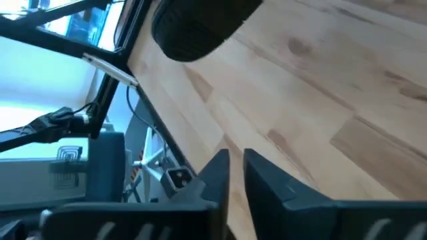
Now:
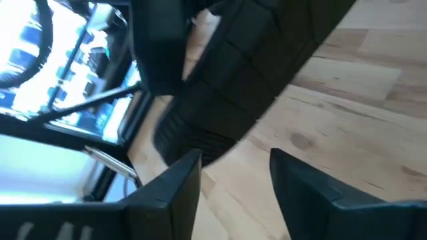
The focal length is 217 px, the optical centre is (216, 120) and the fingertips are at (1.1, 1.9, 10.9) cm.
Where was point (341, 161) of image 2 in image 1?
[333, 66]
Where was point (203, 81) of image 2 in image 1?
out of view
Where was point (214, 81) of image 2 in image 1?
out of view
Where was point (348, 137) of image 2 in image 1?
[345, 43]
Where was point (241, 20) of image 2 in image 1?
out of view
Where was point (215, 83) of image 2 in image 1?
out of view
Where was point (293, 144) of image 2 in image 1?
[289, 49]
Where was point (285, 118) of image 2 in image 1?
[286, 23]
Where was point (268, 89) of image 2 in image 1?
out of view
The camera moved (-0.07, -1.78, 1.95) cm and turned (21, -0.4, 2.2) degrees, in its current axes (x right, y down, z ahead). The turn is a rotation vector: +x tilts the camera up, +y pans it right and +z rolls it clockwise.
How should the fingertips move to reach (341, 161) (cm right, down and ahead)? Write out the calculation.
In image 1: (333, 66)
Lens distortion: small
With the camera's turn undone = (333, 66) rotated by (-21, 0.4, -2.2) degrees = (331, 142)
Parallax in y = 142 − 161 = -19 px
Pixels from centre = 142 − 120 = 22 px
Depth = (focal length × move down − pixels from centre × move ahead) / parallax = (217 × (-1.78) − 22 × 1.95) / (-19) = (-386.26 − 42.9) / (-19) = -429.16 / (-19) = 22.6 cm
Right of the camera ≈ 13.2 cm
Down from the camera ≈ 4.2 cm
From the fingertips = (right, down, depth) − fingertips = (13.2, 4.2, 22.6) − (1.1, 1.9, 10.9) = (12.1, 2.3, 11.7) cm
Is that point where the fingertips would close? no
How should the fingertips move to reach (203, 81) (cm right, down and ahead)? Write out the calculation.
In image 1: out of view, so can't triangulate
Estimated depth ≈ 14.2 cm
Right of the camera = (x − centre x) × depth / focal length = (203 − 216) × 14.2 / 217 = -0.9 cm
Down from the camera = (y − centre y) × depth / focal length = (81 − 120) × 14.2 / 217 = -2.6 cm
From the fingertips = (right, down, depth) − fingertips = (-0.9, -2.6, 14.2) − (1.1, 1.9, 10.9) = (-2.0, -4.5, 3.3) cm
Is that point where the fingertips would close? no
